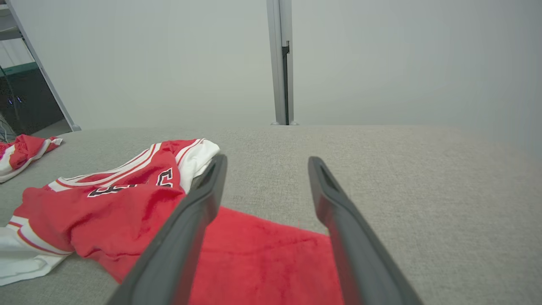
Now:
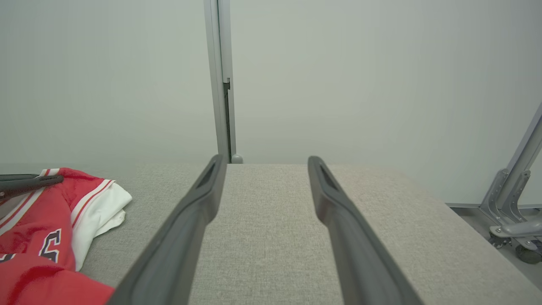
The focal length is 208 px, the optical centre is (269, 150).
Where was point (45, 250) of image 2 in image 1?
[161, 183]
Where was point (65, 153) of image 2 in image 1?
[143, 124]
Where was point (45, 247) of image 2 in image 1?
[159, 181]
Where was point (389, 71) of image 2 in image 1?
[474, 18]
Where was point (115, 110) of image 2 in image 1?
[183, 82]
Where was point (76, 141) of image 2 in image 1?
[151, 113]
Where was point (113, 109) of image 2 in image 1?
[181, 81]
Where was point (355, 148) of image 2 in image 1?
[426, 112]
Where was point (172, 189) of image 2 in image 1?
[249, 143]
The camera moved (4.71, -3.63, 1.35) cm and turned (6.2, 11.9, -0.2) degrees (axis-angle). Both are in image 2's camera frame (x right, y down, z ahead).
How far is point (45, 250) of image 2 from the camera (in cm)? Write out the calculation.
In image 1: (161, 183)
Lens distortion: too large to triangulate
Depth ≈ 18.7 cm
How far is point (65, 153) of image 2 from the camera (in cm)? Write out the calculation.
In image 1: (143, 124)
Lens distortion: too large to triangulate
Depth ≈ 72.4 cm
